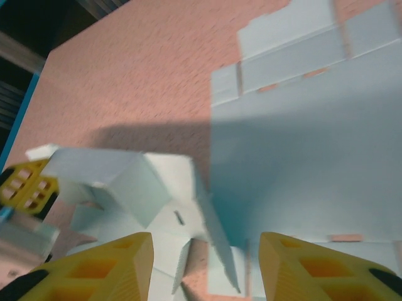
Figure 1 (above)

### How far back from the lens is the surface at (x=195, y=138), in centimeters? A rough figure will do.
28 cm.

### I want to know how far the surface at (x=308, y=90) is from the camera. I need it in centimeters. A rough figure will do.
22 cm.

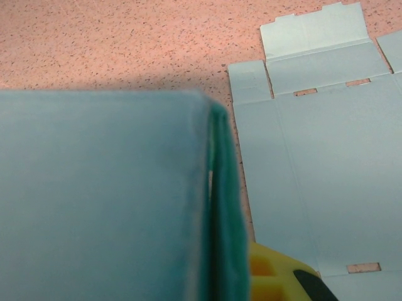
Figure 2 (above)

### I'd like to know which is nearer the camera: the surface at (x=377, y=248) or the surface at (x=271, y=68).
The surface at (x=377, y=248).

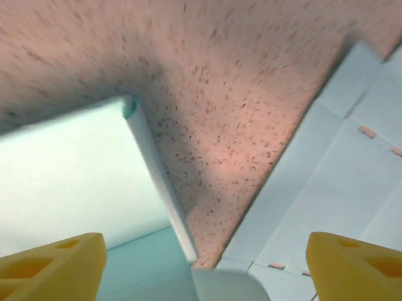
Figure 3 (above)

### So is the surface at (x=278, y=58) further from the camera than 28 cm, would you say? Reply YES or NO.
NO.

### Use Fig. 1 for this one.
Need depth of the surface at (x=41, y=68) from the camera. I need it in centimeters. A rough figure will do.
75 cm.

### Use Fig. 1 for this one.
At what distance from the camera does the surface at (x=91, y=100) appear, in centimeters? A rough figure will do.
46 cm.

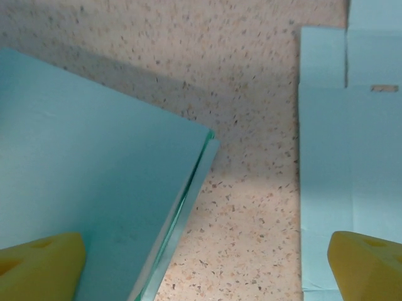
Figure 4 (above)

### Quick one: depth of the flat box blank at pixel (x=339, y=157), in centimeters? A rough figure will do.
18 cm.

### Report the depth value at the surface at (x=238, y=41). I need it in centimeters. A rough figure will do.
19 cm.

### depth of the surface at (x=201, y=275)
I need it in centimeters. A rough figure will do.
17 cm.

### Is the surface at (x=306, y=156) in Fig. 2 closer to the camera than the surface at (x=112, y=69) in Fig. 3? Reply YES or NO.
NO.

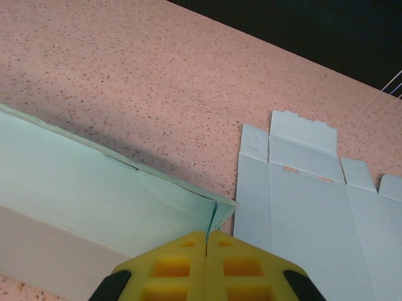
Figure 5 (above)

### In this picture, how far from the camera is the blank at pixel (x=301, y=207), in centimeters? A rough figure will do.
26 cm.

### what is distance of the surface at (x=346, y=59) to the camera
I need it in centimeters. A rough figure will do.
46 cm.

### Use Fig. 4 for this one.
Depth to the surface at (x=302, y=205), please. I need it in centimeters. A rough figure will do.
17 cm.

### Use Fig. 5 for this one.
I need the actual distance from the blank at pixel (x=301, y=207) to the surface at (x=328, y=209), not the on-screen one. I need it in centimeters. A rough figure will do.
3 cm.

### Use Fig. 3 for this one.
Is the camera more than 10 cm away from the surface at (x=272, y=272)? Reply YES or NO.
YES.

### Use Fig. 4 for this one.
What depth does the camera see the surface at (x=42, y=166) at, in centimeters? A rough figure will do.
12 cm.

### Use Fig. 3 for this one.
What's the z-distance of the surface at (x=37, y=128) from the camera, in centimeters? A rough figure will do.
14 cm.

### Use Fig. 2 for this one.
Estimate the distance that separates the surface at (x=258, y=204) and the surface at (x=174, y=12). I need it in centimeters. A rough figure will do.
26 cm.

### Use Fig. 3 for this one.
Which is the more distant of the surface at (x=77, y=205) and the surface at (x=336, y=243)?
The surface at (x=77, y=205).

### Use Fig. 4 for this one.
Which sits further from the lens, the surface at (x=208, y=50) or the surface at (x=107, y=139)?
The surface at (x=208, y=50).

